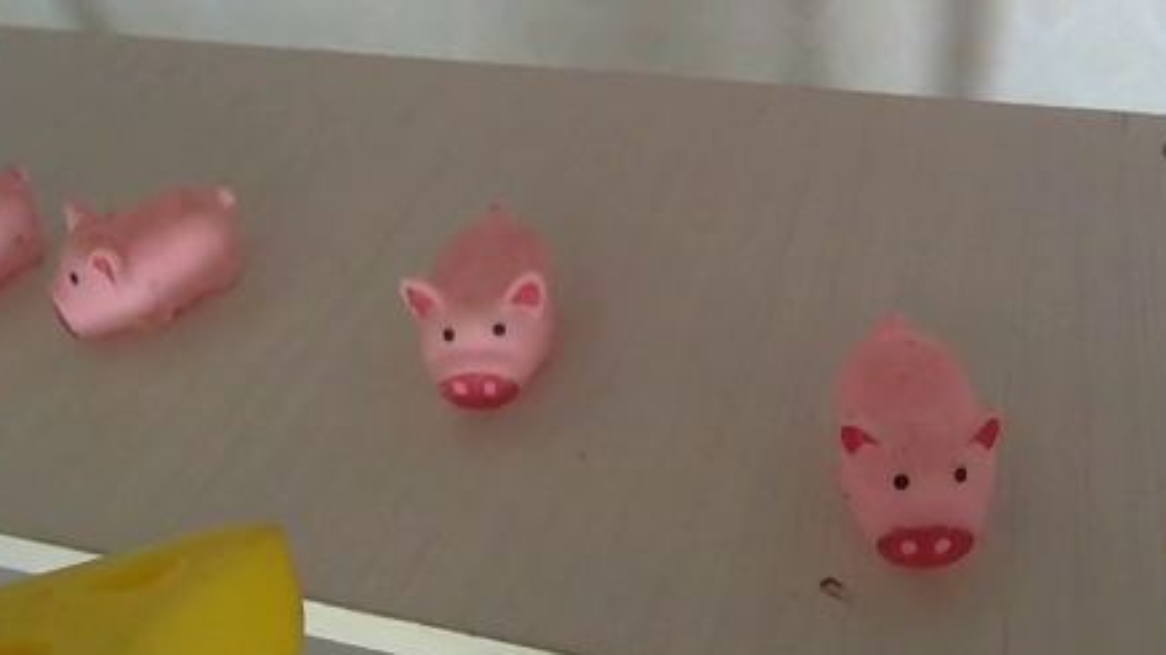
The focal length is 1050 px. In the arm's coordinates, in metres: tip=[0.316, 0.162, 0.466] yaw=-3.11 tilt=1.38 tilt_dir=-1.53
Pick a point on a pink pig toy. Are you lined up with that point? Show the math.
Pink pig toy: at (922, 437)
Going straight down, the gripper lands: below the image
Error right in the image ≈ 0.029 m
Error up in the image ≈ 0.077 m
Image right, in the arm's axes = (cos(yaw), sin(yaw)) = (cos(-3.11), sin(-3.11)) = (-1.000, -0.032)
Image up, in the arm's axes = (-sin(yaw), cos(yaw)) = (0.032, -1.000)
Move = error right × image right + error up × image up = 0.029 × (-1.000, -0.032) + 0.077 × (0.032, -1.000) = (-0.027, -0.078) m
Target = tip + move = (0.316, 0.162) + (-0.027, -0.078) = (0.289, 0.084) m
Distance to move = √((-0.027)² + (-0.078)²) = 0.083 m
Lined up (within 0.02 m)? 0.083 ≥ 0.02, so no
